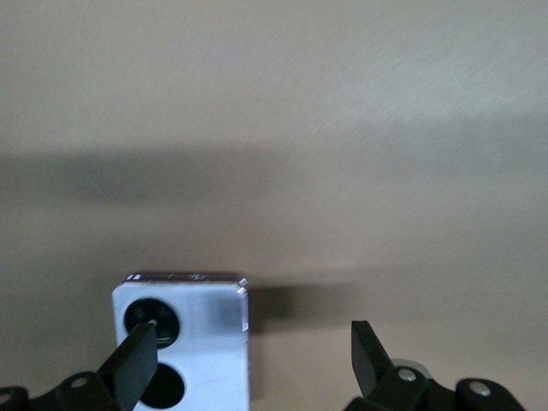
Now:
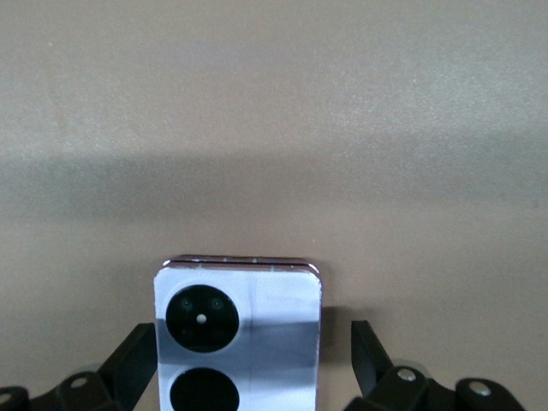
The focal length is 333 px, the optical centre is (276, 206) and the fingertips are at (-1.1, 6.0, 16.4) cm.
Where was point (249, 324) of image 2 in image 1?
[189, 326]
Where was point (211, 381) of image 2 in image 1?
[162, 372]
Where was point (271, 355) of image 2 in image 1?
[208, 350]
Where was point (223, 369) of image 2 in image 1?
[172, 362]
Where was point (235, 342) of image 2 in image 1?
[179, 340]
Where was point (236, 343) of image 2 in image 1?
[180, 341]
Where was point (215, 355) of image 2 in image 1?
[165, 351]
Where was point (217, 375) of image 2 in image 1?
[167, 367]
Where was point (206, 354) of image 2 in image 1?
[158, 350]
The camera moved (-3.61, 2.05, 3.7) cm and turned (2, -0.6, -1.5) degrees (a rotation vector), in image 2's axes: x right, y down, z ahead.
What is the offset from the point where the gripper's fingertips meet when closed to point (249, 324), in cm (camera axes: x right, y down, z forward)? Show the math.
Match in image 1: (189, 326)
Lens distortion: small
With the camera's turn undone = (189, 326) rotated by (-2, 0.6, 1.5) degrees = (188, 337)
Disparity in x = 188 - 249 = -61 px
Pixels from centre = 188 - 276 = -88 px
Depth = (focal length * move right - pixels from centre * move ahead) / disparity = (333 * (-3.61) - (-88) * 3.7) / (-61) = (-1202.13 - (-325.6)) / (-61) = -876.53 / (-61) = 14.4 cm
Right of the camera = (x - centre x) * depth / focal length = (249 - 276) * 14.4 / 333 = -1.2 cm
Down from the camera = (y - centre y) * depth / focal length = (324 - 206) * 14.4 / 333 = 5.1 cm
From the fingertips = (right, down, depth) - fingertips = (-1.2, 5.1, 14.4) - (-1.1, 6.0, 16.4) = (-0.1, -0.9, -2.0) cm
Would closing now pinch that exact spot? maybe
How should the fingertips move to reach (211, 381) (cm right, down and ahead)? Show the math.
Match in image 1: (162, 372)
Lens distortion: small
With the camera's turn undone = (162, 372) rotated by (-2, 0.6, 1.5) degrees = (159, 383)
Disparity in x = 159 - 211 = -52 px
Pixels from centre = 159 - 276 = -117 px
Depth = (focal length * move right - pixels from centre * move ahead) / disparity = (333 * (-3.61) - (-117) * 3.7) / (-52) = (-1202.13 - (-432.9)) / (-52) = -769.23 / (-52) = 14.8 cm
Right of the camera = (x - centre x) * depth / focal length = (211 - 276) * 14.8 / 333 = -2.9 cm
Down from the camera = (y - centre y) * depth / focal length = (381 - 206) * 14.8 / 333 = 7.8 cm
From the fingertips = (right, down, depth) - fingertips = (-2.9, 7.8, 14.8) - (-1.1, 6.0, 16.4) = (-1.8, 1.8, -1.6) cm
Would closing now pinch that exact spot? maybe
